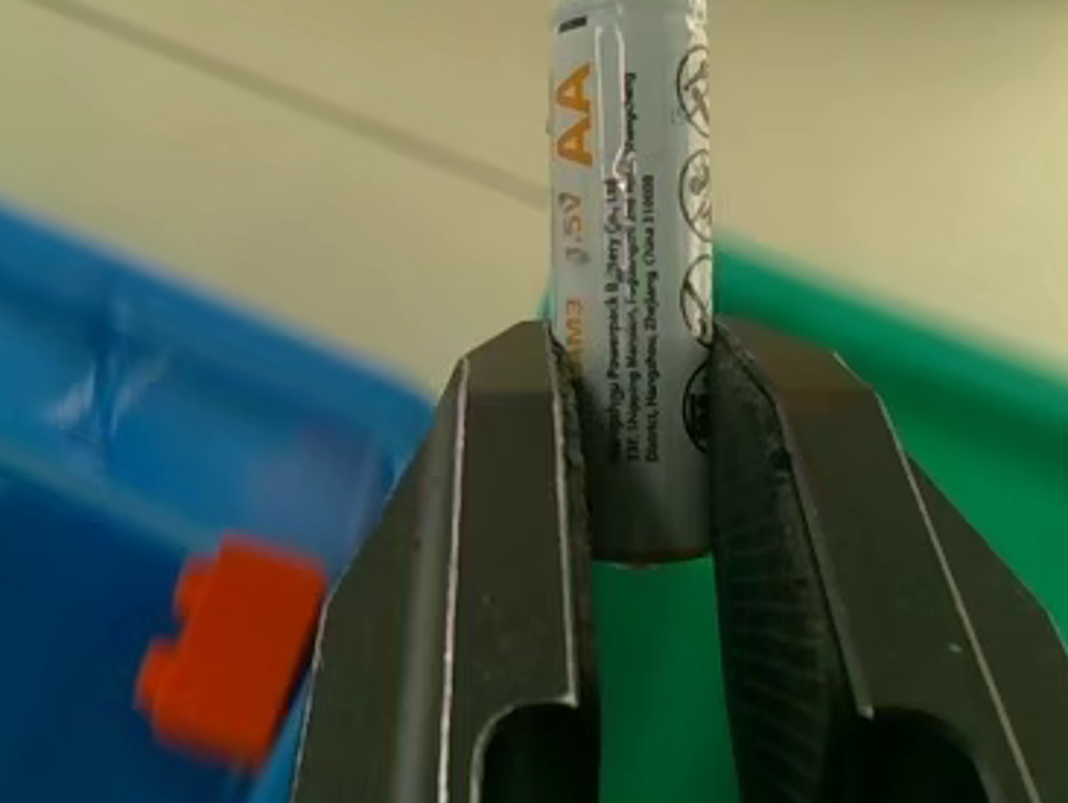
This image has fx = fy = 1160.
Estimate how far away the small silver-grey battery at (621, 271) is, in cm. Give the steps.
True span ≈ 1.3 cm
Endpoints: (552, 271), (710, 271)
Span in the image = 710 − 552 = 158 px
Depth = focal length × true span ÷ span in the image = 1160 × 1.3 ÷ 158 = 9.5 cm
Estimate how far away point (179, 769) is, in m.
0.17
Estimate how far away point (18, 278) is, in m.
0.21
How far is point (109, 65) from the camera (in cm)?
26.9
